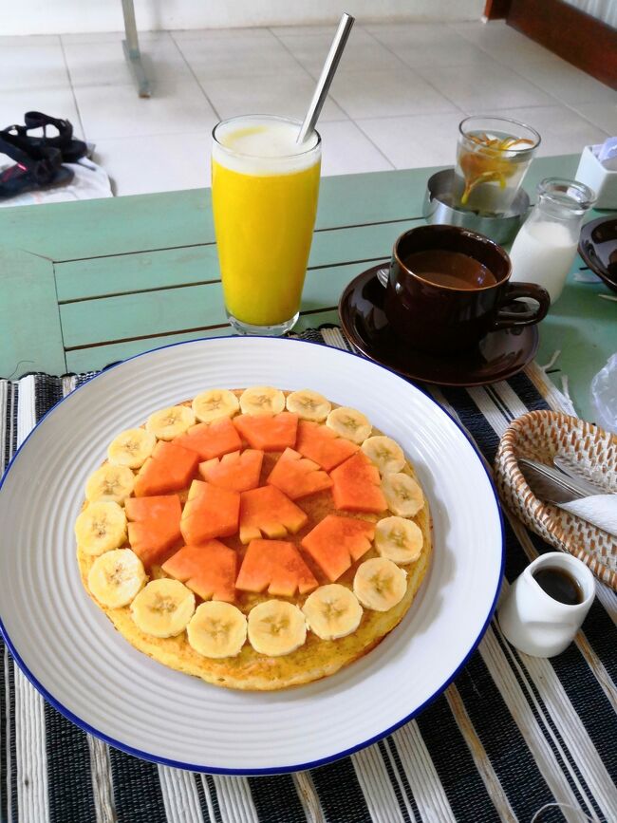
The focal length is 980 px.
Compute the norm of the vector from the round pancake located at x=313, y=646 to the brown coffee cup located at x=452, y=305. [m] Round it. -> 0.25
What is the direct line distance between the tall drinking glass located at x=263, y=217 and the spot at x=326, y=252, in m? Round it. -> 0.15
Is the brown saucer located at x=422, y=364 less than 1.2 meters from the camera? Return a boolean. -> True
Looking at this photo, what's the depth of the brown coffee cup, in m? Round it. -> 0.66
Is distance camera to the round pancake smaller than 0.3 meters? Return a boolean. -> False
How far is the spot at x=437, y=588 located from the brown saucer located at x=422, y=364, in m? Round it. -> 0.19
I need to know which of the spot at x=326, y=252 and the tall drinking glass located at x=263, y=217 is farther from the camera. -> spot at x=326, y=252
